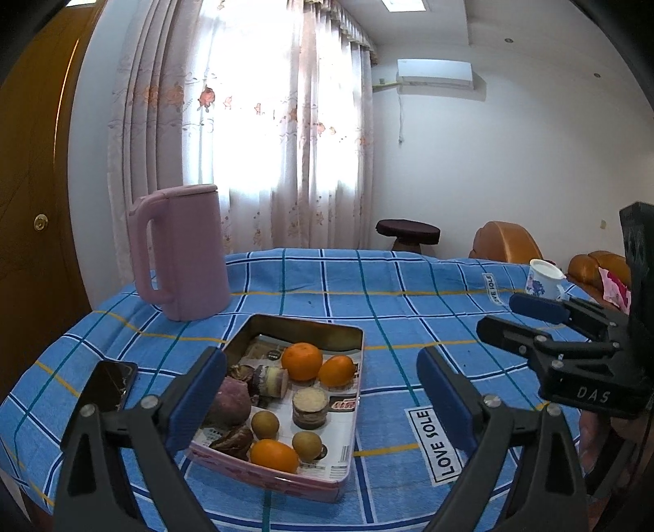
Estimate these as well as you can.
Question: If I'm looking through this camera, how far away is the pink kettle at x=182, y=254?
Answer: ~0.341 meters

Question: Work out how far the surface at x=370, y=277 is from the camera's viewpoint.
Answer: ~0.494 meters

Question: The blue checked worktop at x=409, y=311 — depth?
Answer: ~0.423 meters

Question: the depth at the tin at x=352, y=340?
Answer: ~0.310 meters

